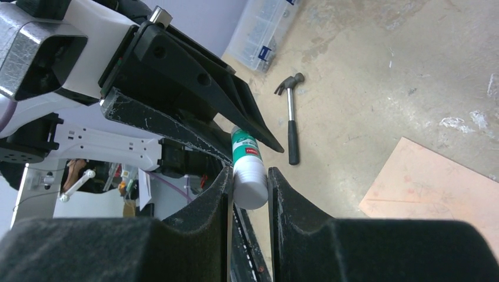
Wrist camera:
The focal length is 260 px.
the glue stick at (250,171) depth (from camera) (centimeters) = 14
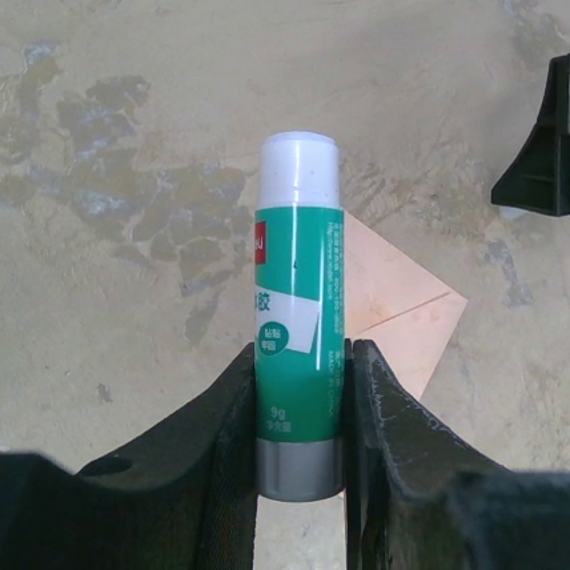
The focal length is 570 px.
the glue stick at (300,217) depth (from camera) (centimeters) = 12
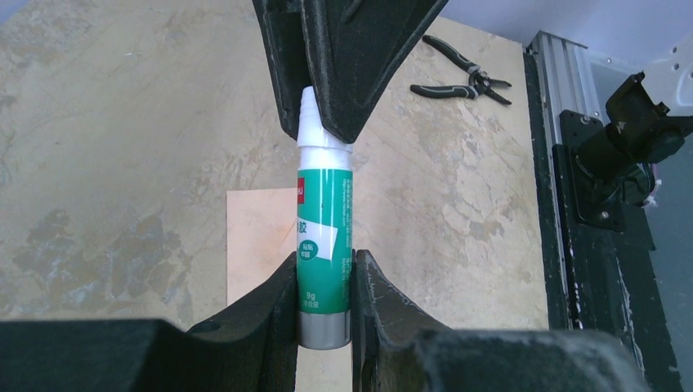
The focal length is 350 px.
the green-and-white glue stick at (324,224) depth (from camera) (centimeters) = 11
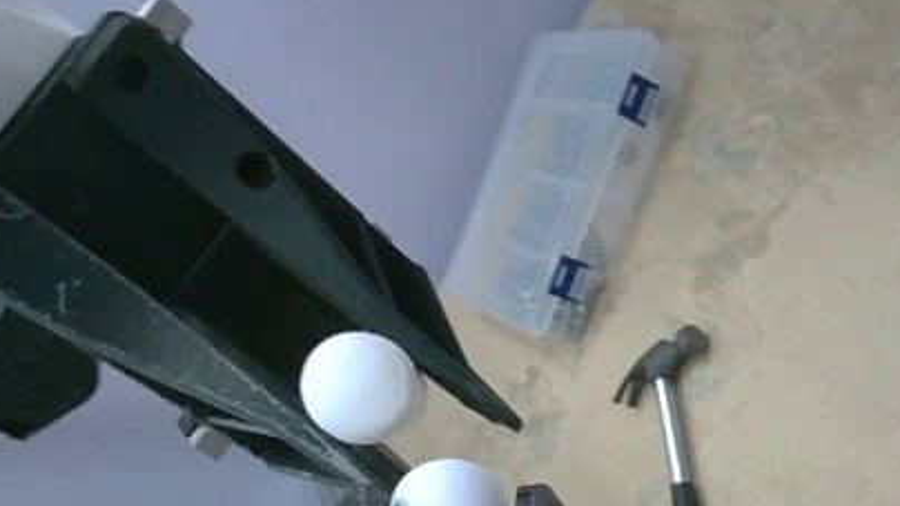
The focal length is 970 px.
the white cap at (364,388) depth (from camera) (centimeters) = 16
